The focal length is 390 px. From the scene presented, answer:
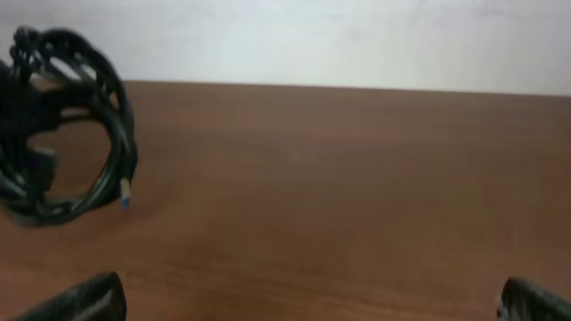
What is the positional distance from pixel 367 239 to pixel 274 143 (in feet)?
0.723

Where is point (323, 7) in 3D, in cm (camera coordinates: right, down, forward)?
(6.1, -24.0, 60.4)

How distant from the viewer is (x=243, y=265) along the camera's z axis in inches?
16.10

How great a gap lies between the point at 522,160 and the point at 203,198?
0.417m

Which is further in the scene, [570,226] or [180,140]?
[180,140]

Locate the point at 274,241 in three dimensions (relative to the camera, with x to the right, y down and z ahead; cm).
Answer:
(-1.1, 8.9, 42.8)

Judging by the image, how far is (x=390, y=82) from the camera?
652mm

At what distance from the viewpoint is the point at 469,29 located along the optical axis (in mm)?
564

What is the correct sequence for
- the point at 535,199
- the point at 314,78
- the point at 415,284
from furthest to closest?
the point at 314,78 → the point at 535,199 → the point at 415,284

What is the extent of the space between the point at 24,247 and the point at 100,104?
0.280 metres

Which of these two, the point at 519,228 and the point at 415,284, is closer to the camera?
the point at 415,284

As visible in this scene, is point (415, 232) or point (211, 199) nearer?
point (415, 232)

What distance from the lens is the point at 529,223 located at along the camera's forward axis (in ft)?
1.322

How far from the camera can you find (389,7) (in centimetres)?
57.7

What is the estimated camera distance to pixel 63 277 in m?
0.427

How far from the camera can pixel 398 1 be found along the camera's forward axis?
0.567 metres

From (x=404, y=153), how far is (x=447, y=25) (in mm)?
218

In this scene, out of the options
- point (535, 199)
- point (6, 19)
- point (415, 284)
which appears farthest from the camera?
point (6, 19)

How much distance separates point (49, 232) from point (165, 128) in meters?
0.227

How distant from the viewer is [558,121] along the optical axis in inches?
21.16

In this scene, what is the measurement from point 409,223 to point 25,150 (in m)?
0.359

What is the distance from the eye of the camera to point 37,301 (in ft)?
1.333

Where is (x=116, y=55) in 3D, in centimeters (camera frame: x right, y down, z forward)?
(-32.3, -20.2, 76.7)
